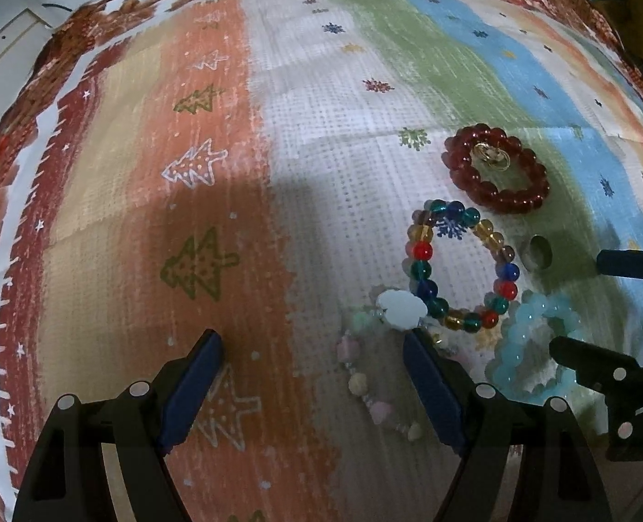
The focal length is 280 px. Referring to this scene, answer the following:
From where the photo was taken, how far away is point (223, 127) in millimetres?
161

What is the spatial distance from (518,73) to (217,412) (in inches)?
14.62

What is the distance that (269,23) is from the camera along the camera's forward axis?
22.0cm

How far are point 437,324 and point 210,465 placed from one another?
119 mm

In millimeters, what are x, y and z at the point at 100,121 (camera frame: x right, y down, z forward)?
(-209, -134, 183)

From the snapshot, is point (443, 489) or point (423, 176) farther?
point (423, 176)

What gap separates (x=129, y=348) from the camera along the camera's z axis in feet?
0.373

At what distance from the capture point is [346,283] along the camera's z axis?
124 mm

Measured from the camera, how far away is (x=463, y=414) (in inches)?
2.51

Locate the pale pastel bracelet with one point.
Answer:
[367, 371]

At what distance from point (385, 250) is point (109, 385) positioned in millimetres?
158

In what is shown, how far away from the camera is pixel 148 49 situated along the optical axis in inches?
8.86

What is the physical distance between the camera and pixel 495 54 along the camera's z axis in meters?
0.203

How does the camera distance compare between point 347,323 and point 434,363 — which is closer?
point 434,363

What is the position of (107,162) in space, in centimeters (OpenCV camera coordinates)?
(-16.3, -7.6, 16.1)

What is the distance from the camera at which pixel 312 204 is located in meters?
0.139

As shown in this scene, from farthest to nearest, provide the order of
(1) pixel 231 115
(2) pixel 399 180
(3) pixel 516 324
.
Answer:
(1) pixel 231 115 → (2) pixel 399 180 → (3) pixel 516 324

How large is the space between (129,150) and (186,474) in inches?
8.29
